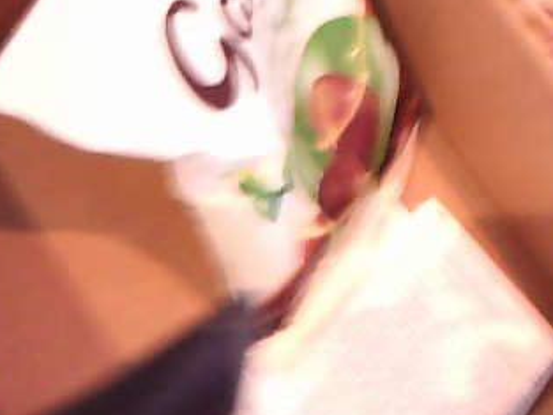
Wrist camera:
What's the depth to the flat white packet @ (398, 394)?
26.2 cm

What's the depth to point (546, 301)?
29.4 cm

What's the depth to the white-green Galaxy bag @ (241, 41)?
20.5 cm

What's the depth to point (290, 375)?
25.2 cm

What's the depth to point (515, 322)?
28.5 cm

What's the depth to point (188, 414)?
10.3 cm

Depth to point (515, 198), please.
29.1 cm

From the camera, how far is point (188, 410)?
10.3 cm

